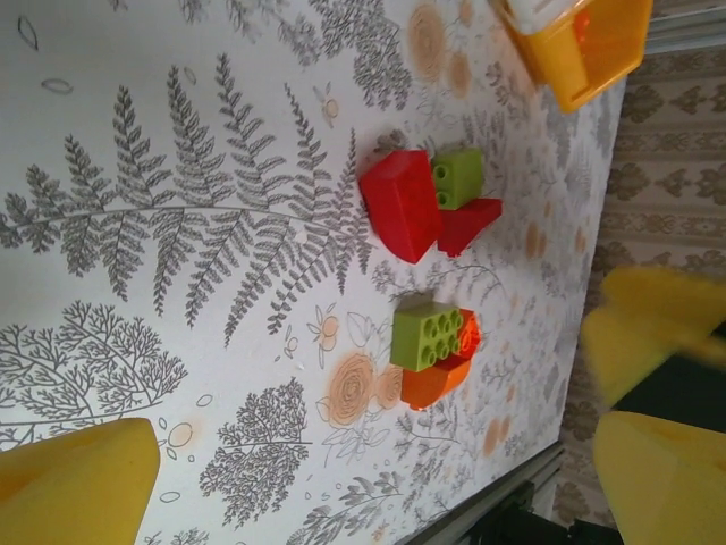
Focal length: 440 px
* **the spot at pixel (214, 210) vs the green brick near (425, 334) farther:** The green brick near (425, 334).
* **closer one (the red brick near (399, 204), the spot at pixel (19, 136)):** The spot at pixel (19, 136).
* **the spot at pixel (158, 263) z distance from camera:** 14.1 cm.
